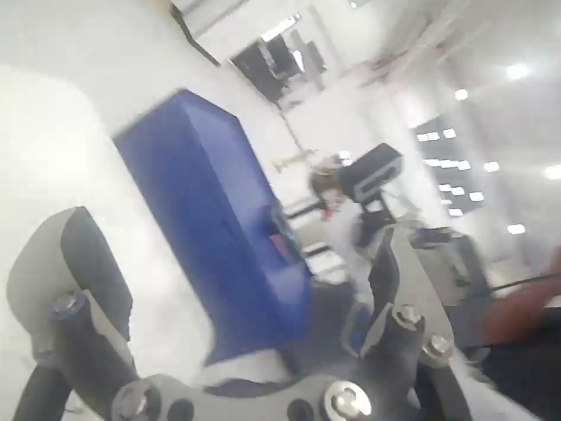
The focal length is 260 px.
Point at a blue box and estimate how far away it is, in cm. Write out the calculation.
Pixel: (208, 201)
Edges: (167, 98), (271, 349)
Span in the image = sqrt((271 - 167)^2 + (349 - 98)^2) = 272 px
Real span: about 63.6 cm
Distance = focal length * real span / span in the image = 260 * 63.6 / 272 = 60.8 cm
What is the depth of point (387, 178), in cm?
30.3
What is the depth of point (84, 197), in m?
0.452
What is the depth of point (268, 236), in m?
0.730
